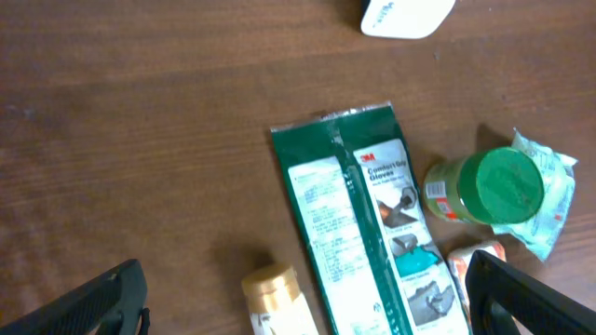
[request] If this photo were rotated 90 degrees clockwise, would the round green lid end up above or below the jar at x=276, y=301?
[reply] below
[request] Is it accurate to tell a viewer of this photo that the round green lid sits on the right side of the jar?
[reply] yes
